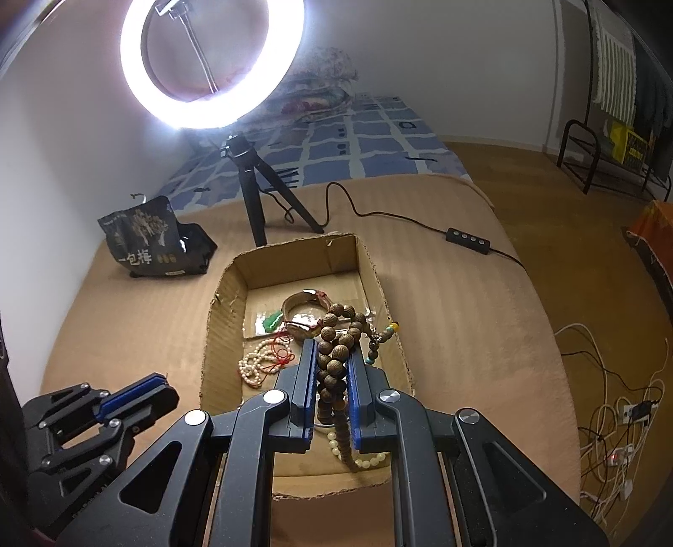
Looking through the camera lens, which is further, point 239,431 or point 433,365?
point 433,365

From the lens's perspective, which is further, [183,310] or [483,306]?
[183,310]

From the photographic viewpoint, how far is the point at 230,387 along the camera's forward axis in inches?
9.38

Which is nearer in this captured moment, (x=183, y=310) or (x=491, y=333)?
(x=491, y=333)

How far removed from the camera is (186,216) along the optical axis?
21.84 inches

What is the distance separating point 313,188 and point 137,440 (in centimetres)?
54.0

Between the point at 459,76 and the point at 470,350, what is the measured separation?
158.2 cm

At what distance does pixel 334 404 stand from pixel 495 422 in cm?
20.4

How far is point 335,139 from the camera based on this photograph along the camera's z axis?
73.5 centimetres

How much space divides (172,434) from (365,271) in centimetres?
26.2

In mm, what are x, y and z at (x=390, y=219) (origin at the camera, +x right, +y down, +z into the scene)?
(98, -98, 407)

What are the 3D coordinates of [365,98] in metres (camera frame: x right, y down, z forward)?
(0.190, -0.989, 1.156)

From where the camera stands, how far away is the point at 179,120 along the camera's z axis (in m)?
0.24

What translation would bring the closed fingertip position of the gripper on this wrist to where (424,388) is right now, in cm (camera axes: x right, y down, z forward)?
(9.3, 7.2, 10.3)

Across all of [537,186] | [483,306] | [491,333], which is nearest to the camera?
[491,333]

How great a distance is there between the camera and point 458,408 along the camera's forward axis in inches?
8.30

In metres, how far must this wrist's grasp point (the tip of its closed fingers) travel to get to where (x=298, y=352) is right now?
0.16

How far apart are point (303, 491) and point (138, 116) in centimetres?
113.4

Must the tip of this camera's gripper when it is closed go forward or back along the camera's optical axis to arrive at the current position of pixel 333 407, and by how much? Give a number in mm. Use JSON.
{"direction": "back", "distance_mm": 23}

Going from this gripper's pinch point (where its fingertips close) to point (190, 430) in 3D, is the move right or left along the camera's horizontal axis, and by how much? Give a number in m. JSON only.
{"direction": "left", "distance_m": 0.042}

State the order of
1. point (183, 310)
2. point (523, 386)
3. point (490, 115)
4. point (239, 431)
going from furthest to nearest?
point (490, 115) > point (183, 310) > point (523, 386) > point (239, 431)

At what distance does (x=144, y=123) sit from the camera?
2.147ft

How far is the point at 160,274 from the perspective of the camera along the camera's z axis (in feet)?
1.32

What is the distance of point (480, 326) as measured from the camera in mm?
263

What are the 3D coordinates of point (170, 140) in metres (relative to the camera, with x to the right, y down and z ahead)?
(-0.682, -0.593, 0.828)

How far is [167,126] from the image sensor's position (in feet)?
2.60

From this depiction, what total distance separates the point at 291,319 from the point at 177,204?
0.58m
